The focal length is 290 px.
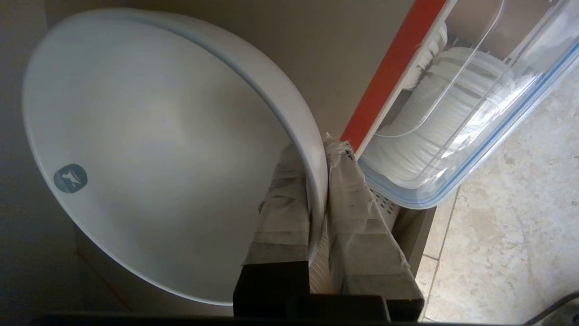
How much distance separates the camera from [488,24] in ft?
0.864

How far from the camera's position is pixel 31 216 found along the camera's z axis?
0.332 meters

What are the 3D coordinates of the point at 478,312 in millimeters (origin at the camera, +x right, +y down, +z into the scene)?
(432, 339, 661)

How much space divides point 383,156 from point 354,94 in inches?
9.19

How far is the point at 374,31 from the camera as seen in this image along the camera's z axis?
0.110 metres

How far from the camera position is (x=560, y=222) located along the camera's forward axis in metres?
0.516

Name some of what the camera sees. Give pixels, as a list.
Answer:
- bowl (149, 150)

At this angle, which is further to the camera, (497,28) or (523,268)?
(523,268)

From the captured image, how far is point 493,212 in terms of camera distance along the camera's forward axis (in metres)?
0.573

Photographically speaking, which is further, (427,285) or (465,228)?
(427,285)

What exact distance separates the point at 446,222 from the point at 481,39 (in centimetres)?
46.8

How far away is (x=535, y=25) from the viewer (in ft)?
0.763

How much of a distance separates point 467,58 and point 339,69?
223 millimetres

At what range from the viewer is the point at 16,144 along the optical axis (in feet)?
0.894

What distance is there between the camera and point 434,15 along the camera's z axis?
3.76 inches

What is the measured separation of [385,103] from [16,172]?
1.182 ft

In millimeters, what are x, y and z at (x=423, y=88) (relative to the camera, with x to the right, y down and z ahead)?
(139, -81, 304)

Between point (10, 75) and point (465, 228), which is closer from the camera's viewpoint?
point (10, 75)
